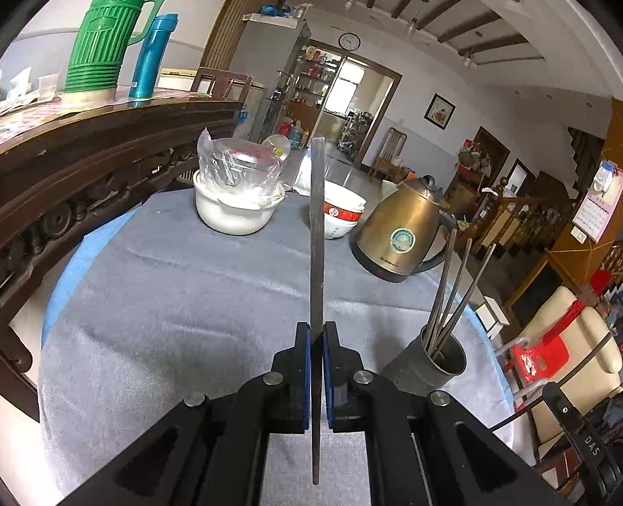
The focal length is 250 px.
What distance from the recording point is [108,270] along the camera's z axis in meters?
0.274

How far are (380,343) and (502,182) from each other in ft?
10.555

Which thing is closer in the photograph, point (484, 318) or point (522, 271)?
point (484, 318)

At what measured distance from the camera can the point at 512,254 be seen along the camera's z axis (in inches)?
102.27

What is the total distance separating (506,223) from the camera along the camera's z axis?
251.1 cm

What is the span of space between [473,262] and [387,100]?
307.9cm

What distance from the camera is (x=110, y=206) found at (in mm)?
361

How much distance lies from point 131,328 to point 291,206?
0.486 m

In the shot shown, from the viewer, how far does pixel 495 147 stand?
12.413 ft

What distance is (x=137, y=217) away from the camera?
0.383 metres

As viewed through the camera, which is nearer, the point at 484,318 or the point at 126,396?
the point at 126,396

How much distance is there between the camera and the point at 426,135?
12.916 feet

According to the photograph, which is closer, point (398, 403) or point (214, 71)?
point (398, 403)

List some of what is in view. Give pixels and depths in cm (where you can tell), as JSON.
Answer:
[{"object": "grey cloth", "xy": [169, 290], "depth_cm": 30.3}, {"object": "clear plastic bag", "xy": [222, 167]}, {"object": "long dark flat metal stick", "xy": [317, 229], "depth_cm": 11.8}, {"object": "brass-coloured electric kettle", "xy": [402, 229], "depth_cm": 47.1}, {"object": "grey metal cylinder holder", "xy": [438, 360]}]

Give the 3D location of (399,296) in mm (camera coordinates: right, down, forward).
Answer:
(185, 91, 497)

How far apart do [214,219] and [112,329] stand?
26.2cm

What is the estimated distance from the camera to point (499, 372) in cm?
40.0

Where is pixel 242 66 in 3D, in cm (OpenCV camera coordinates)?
(-75.0, -205.8, 211.2)
